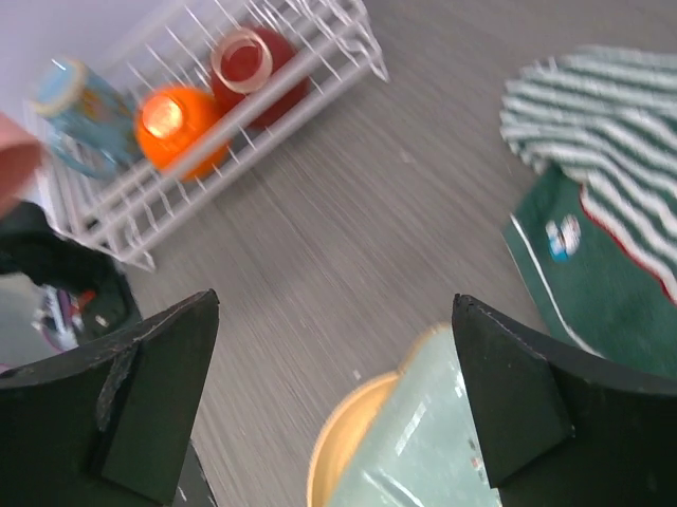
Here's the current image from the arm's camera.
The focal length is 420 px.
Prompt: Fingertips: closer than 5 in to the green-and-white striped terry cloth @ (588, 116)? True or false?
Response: False

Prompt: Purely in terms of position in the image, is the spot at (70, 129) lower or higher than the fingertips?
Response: In the image, the spot at (70, 129) appears higher than the fingertips.

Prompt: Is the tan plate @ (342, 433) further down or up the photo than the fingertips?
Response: The tan plate @ (342, 433) is further down in the photo.

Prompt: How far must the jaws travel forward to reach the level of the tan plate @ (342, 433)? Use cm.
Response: 3.0 cm in the pointing direction.

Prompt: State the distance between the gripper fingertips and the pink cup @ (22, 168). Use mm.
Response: Around 214 mm, I'd say.

